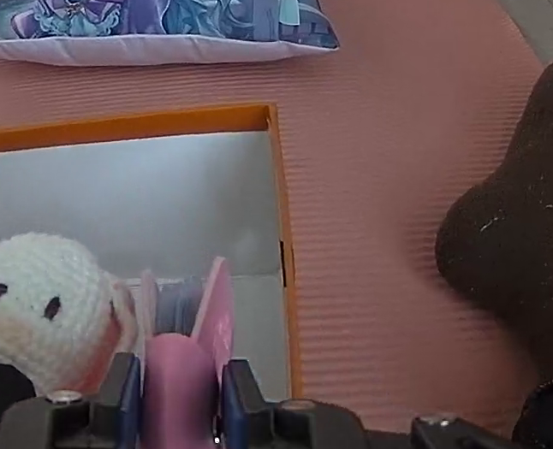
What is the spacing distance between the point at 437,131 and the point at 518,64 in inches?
4.91

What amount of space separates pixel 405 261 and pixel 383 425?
10.3 centimetres

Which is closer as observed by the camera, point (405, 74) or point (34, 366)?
point (34, 366)

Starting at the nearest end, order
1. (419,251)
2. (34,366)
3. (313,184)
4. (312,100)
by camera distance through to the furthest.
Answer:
(34,366), (419,251), (313,184), (312,100)

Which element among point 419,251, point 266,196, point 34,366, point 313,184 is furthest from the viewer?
point 313,184

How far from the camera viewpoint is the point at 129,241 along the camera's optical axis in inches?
13.11

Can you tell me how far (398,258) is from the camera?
0.366 m

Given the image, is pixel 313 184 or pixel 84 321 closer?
pixel 84 321

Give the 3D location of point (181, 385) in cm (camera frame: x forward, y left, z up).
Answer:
(14.0, 2.1, -3.6)

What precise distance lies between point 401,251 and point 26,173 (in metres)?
0.210

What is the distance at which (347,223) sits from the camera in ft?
1.270

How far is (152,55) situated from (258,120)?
228 millimetres

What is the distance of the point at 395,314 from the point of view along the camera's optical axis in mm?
339

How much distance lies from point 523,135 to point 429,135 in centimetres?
8.6

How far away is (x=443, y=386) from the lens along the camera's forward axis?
0.307 m

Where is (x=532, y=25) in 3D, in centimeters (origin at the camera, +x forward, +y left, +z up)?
(56.7, -25.2, 18.9)

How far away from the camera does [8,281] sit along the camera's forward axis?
177mm

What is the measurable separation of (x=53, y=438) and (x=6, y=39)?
0.443 metres

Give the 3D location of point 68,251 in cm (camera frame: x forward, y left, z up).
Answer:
(19.3, 6.4, -0.8)

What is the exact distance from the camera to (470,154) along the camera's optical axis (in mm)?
425

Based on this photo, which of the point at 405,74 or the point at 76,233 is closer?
the point at 76,233

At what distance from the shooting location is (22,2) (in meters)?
0.444

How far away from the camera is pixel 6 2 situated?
1.458 feet
